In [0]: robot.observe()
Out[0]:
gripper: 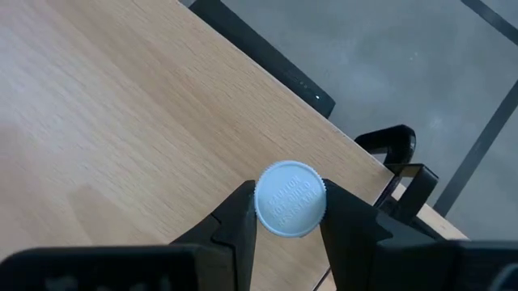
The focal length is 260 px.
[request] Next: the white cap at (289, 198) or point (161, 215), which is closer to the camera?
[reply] white cap at (289, 198)
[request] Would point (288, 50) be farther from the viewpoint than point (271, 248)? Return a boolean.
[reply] true
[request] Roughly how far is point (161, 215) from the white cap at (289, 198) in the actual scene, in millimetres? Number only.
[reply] 91
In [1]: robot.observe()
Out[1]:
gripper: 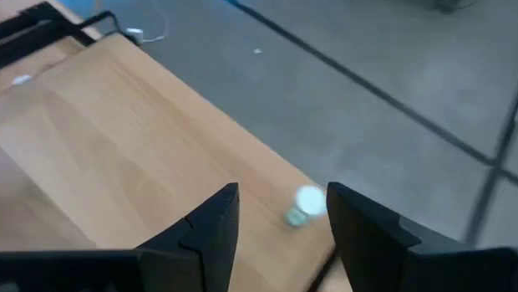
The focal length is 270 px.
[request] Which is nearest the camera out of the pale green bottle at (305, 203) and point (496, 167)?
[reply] pale green bottle at (305, 203)
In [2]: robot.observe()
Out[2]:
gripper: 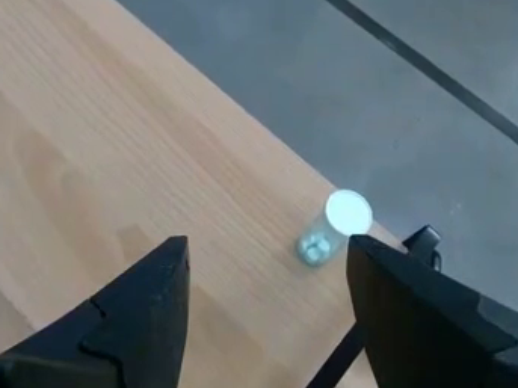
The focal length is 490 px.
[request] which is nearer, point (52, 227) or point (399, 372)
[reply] point (399, 372)
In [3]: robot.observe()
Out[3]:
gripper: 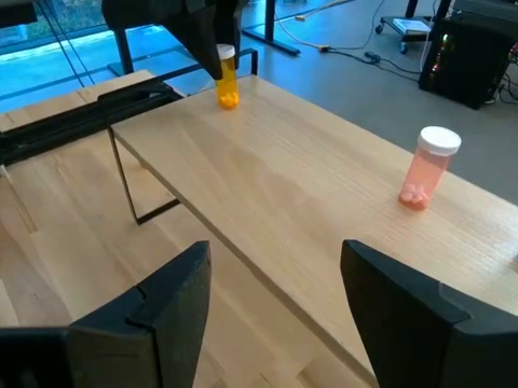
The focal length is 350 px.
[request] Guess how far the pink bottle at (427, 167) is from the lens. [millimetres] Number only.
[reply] 256
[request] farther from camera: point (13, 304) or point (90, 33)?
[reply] point (90, 33)
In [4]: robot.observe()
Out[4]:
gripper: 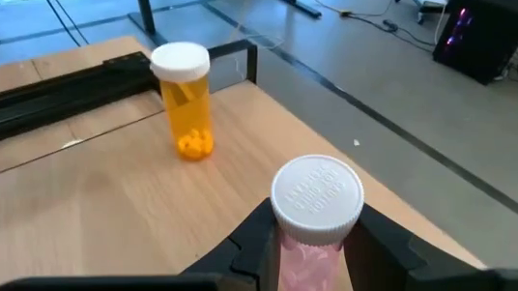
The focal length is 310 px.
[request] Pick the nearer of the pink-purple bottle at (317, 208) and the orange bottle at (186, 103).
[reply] pink-purple bottle
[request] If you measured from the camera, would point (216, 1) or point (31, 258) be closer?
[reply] point (31, 258)
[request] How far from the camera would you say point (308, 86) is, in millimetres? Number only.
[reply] 1985
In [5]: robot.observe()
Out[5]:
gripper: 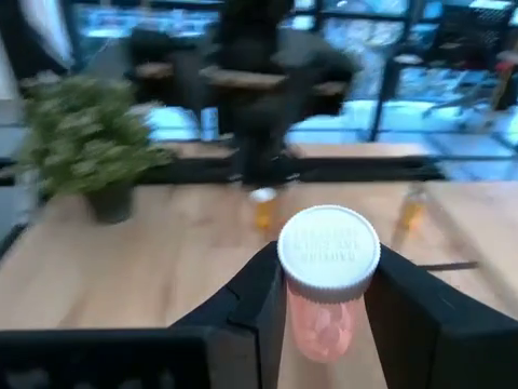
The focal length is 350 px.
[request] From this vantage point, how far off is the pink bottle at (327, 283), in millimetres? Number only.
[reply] 79
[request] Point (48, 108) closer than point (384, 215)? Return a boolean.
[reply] true
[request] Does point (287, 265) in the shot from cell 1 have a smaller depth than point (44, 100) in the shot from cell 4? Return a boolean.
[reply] true
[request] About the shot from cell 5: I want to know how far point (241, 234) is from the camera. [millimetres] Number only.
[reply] 548
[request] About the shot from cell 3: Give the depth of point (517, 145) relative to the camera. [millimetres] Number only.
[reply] 2064
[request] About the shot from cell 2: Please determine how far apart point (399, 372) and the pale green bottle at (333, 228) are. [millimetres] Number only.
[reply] 178
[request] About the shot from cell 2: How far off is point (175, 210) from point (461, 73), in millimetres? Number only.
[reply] 1792
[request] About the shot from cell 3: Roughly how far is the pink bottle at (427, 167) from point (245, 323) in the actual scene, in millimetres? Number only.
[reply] 230
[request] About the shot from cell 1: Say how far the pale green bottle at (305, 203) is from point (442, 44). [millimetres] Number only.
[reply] 2441
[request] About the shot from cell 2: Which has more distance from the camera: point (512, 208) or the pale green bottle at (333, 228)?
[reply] point (512, 208)
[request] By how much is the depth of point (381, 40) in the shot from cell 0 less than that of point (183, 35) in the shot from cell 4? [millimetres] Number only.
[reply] 1151
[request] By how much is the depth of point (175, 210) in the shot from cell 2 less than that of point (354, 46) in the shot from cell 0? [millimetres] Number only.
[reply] 934
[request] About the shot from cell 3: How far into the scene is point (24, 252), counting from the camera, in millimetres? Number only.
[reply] 413
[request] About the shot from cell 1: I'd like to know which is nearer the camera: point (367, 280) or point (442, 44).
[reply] point (367, 280)
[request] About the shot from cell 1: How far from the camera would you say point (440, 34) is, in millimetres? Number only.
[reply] 2116
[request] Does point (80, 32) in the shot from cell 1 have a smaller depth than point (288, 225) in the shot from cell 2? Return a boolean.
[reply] false
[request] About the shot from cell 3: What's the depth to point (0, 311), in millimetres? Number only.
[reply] 356
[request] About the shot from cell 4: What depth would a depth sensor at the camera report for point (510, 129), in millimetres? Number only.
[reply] 1733
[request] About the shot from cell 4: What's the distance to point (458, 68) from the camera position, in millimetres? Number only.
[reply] 2187
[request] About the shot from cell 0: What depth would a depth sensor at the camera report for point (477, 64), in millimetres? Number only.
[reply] 1298
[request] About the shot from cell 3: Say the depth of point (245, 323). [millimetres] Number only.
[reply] 360
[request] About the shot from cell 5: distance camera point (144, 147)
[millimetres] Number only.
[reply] 490
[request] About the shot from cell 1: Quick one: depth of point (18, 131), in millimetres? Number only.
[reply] 299
